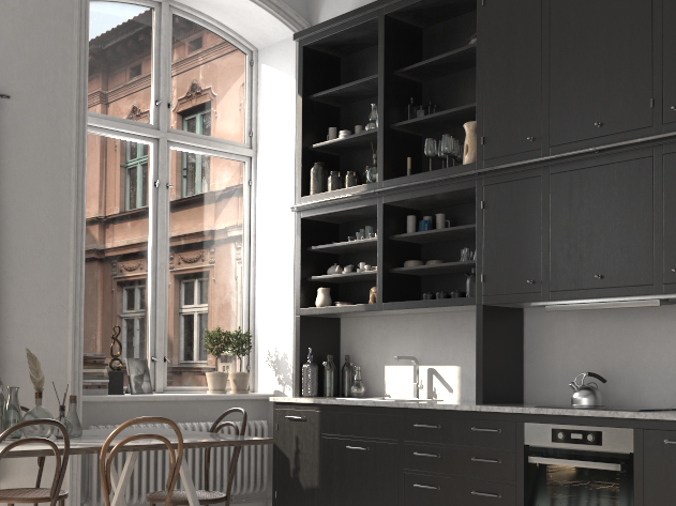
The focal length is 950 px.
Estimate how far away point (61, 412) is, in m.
4.722
